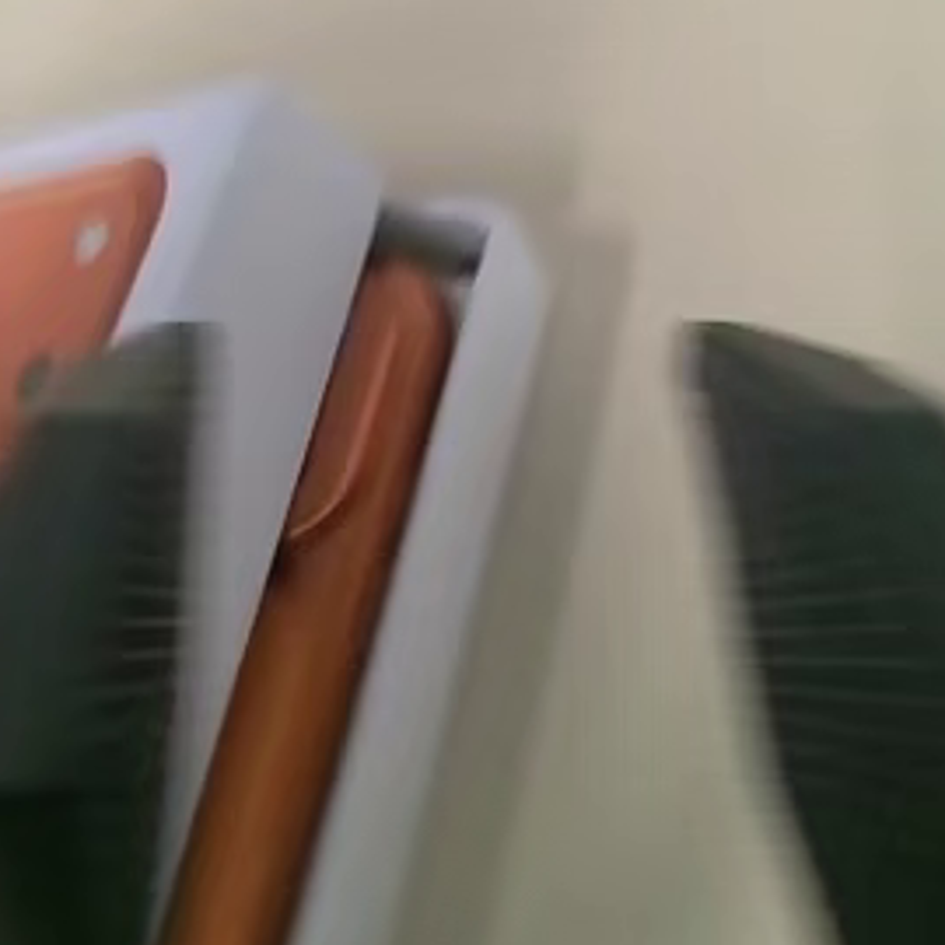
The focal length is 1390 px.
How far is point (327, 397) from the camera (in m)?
0.167
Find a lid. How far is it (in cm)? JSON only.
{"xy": [278, 243], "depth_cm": 16.5}
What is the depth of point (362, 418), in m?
0.164
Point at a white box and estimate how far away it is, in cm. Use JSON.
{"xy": [449, 491], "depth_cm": 16.6}
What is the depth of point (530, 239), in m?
0.202
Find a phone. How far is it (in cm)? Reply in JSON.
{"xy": [369, 414], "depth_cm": 16.4}
